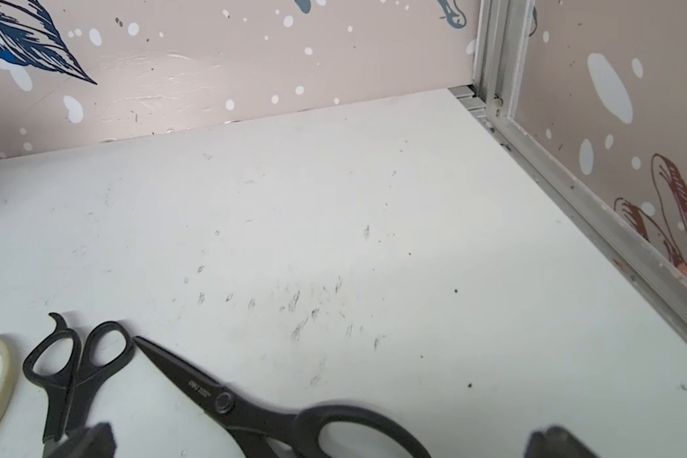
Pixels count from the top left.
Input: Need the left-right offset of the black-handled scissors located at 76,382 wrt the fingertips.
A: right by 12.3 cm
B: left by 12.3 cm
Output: B: left by 12.3 cm
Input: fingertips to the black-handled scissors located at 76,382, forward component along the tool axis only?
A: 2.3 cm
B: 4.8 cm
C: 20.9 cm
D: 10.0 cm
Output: D: 10.0 cm
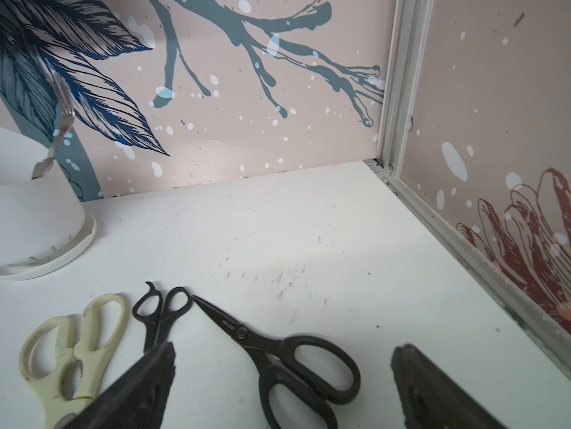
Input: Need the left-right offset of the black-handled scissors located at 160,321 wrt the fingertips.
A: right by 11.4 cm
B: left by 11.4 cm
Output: B: left by 11.4 cm
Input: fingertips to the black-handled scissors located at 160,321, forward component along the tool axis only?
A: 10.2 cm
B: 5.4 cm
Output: A: 10.2 cm
